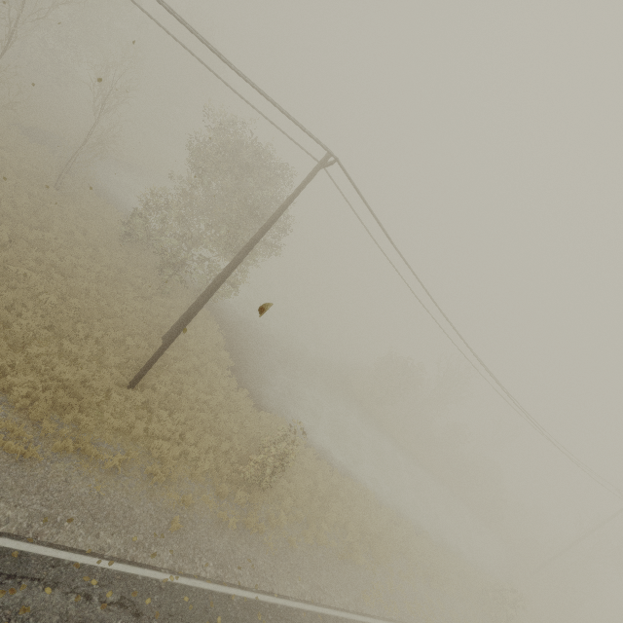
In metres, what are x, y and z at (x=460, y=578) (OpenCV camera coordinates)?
(10.02, 17.92, 20.89)

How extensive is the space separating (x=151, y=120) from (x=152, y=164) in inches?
479

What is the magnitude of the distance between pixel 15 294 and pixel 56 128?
24.1 meters

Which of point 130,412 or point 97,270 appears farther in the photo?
point 97,270

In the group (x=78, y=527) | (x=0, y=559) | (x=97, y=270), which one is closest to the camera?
(x=0, y=559)

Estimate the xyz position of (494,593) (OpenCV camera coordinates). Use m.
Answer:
(12.03, 18.48, 20.42)

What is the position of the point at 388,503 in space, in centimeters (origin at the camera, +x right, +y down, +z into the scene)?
(548, 1361, 2205)

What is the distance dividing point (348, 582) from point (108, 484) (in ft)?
36.9

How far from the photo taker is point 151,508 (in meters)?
10.2

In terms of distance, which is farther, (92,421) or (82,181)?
(82,181)

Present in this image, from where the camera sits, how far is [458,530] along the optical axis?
27688 mm

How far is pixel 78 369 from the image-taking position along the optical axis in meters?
12.0

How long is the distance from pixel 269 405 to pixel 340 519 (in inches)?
294

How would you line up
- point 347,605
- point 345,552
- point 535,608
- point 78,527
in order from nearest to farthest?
1. point 78,527
2. point 347,605
3. point 345,552
4. point 535,608

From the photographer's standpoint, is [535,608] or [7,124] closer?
[7,124]

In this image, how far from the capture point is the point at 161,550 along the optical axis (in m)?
9.56

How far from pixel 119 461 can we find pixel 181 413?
3.62 metres

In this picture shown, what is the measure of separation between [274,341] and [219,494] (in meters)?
16.5

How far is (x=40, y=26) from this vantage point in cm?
2830

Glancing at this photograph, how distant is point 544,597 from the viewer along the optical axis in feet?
96.1

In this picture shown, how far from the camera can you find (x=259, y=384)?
21.1 meters
